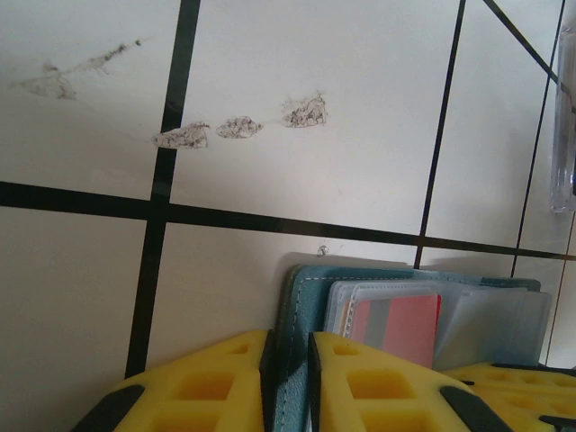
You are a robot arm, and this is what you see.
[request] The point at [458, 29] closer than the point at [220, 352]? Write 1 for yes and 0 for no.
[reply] 0
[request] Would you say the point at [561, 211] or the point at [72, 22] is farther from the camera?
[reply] the point at [561, 211]
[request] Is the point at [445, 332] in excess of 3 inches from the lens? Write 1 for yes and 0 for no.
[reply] 1
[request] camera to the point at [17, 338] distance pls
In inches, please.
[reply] 2.4 inches
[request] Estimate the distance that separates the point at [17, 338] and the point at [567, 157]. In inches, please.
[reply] 10.8 inches
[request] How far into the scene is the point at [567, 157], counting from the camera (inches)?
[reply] 8.5 inches
